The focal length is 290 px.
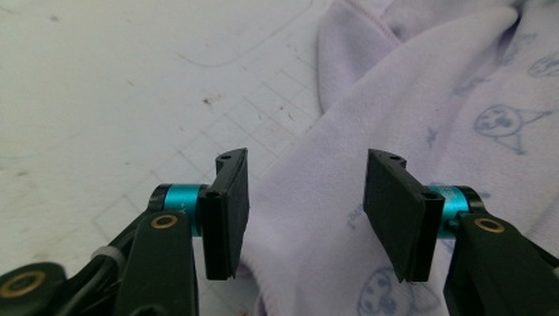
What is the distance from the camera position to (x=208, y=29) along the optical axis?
0.767ft

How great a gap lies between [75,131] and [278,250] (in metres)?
0.15

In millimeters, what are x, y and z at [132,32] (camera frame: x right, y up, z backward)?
(-118, 101, -227)

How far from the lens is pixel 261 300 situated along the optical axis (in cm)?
11.8

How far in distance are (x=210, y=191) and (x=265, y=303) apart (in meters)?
0.06

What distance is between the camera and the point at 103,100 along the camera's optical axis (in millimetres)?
192

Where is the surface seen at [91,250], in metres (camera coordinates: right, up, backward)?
(-0.096, -0.048, -0.146)

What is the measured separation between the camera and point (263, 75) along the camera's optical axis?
0.697 feet

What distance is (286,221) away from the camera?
0.495ft

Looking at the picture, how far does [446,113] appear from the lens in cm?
16.3

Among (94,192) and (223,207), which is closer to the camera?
(223,207)

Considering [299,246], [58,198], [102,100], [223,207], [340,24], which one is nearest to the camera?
[223,207]

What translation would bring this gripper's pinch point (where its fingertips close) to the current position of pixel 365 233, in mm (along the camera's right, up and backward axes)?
(28, -25, -10)

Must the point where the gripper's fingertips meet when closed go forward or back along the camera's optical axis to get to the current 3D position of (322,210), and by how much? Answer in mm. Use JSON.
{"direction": "forward", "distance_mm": 36}

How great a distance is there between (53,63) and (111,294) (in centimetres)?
21.7

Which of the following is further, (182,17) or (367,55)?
(182,17)

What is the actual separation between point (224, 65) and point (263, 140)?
72 millimetres

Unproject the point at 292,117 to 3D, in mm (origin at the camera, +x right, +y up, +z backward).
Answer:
(8, 27, -195)

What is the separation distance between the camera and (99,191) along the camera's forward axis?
16.1 cm

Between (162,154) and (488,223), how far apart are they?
16.3cm

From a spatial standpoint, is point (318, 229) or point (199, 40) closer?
point (318, 229)

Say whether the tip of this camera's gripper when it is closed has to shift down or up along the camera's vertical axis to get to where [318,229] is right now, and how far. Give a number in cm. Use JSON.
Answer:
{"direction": "down", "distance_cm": 2.8}

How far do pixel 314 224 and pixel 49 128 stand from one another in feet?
0.57

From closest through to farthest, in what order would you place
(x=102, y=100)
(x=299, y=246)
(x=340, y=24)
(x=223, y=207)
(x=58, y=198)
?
(x=223, y=207) → (x=299, y=246) → (x=58, y=198) → (x=102, y=100) → (x=340, y=24)

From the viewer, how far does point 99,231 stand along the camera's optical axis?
15.1 cm

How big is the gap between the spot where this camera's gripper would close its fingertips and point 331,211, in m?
0.04

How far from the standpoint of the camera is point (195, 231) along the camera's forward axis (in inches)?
3.12
